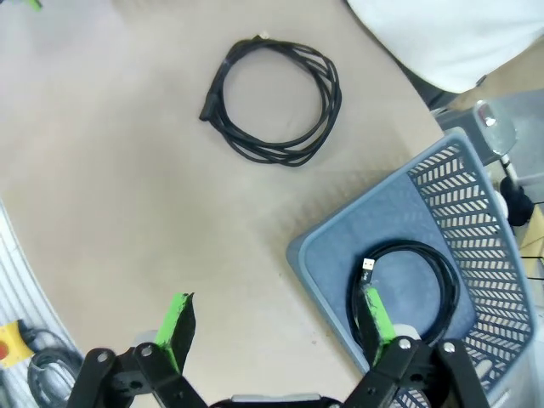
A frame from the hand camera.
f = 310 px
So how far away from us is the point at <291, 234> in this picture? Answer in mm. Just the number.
367

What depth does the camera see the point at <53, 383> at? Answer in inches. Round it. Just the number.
16

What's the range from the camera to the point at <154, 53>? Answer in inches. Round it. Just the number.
14

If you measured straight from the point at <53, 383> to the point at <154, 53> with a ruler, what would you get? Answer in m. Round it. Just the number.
0.61

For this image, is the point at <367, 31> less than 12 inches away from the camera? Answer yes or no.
No

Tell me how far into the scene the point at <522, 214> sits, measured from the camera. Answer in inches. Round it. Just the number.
52

